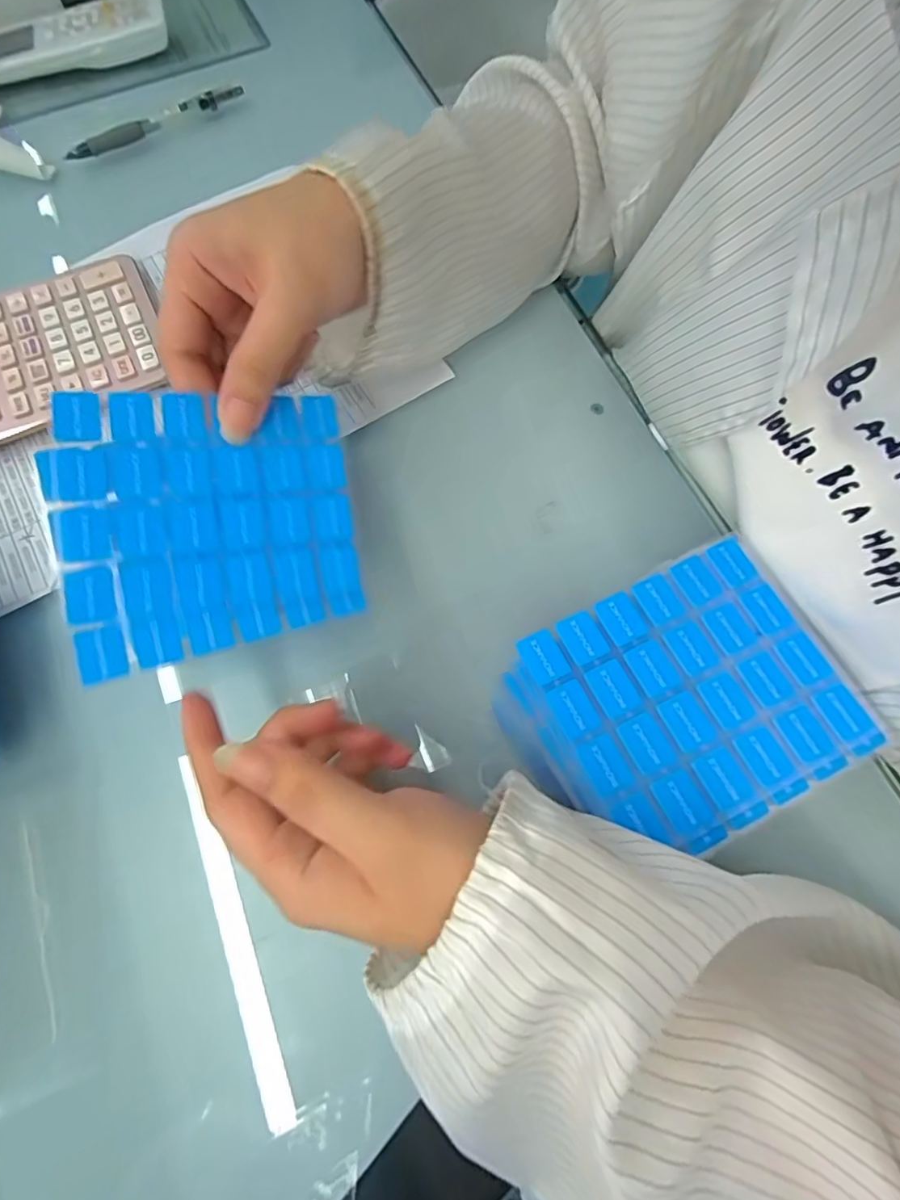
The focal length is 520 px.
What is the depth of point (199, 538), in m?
0.209
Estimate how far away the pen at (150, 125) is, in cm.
39.5
